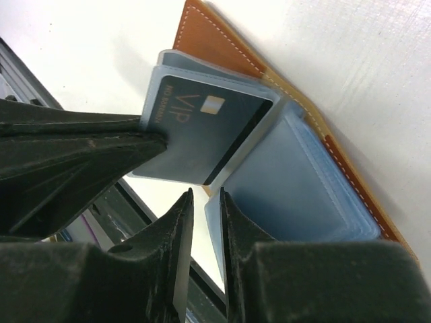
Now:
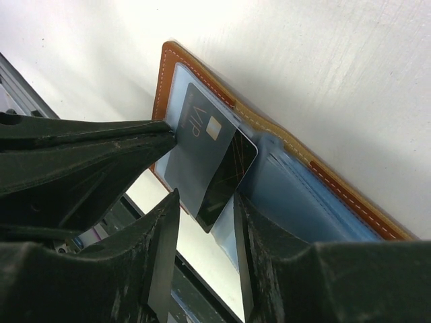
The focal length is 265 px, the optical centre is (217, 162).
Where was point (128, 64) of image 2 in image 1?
[139, 43]
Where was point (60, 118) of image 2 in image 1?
[61, 105]
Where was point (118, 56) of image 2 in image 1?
[128, 36]
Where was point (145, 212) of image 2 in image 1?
[142, 197]
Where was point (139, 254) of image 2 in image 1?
on the gripper
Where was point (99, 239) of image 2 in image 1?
[90, 232]
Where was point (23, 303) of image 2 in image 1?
on the gripper
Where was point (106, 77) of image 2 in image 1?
[114, 58]
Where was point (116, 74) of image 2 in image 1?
[125, 54]
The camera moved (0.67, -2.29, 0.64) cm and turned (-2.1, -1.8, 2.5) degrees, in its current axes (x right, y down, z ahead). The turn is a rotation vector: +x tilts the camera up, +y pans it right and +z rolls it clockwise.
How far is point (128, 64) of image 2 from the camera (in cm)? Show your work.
In image 1: (139, 43)
Lens distortion: small
With the camera's turn undone = (139, 43) rotated by (2.1, 1.8, -2.5) degrees = (141, 36)
Shift in y = 36 - 64 = -28 px
Pixels from centre = 36 - 162 = -126 px
Depth = (focal length · move down - pixels from centre · move ahead) / shift = (265 · (-2.29) - (-126) · 0.64) / (-28) = (-606.85 - (-80.64)) / (-28) = -526.21 / (-28) = 18.8 cm
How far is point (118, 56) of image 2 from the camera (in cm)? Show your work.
In image 1: (128, 36)
Lens distortion: small
With the camera's turn undone = (128, 36) rotated by (2.1, 1.8, -2.5) degrees = (130, 29)
Shift in y = 29 - 56 = -27 px
Pixels from centre = 29 - 162 = -133 px
Depth = (focal length · move down - pixels from centre · move ahead) / shift = (265 · (-2.29) - (-133) · 0.64) / (-27) = (-606.85 - (-85.12)) / (-27) = -521.73 / (-27) = 19.3 cm
